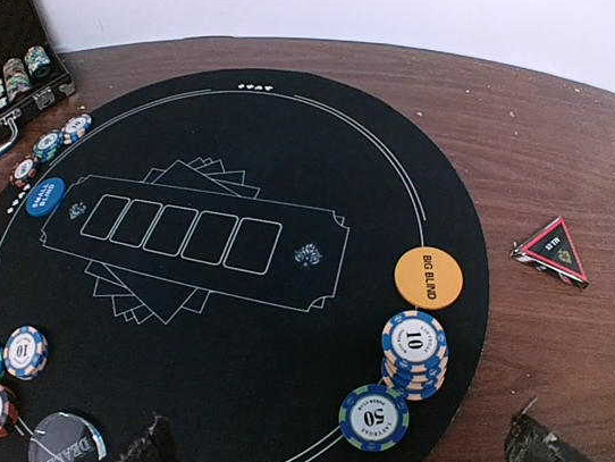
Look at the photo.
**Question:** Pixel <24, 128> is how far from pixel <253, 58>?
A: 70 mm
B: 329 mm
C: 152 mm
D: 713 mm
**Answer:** B

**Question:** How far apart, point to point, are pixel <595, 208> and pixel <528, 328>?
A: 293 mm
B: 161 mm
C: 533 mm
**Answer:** B

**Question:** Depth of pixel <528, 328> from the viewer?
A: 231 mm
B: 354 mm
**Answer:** A

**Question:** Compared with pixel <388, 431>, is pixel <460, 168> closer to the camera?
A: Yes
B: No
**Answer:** B

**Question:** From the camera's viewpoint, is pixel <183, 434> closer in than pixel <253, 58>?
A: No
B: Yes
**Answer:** B

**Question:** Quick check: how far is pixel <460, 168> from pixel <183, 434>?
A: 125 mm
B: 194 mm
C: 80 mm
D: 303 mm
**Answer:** D

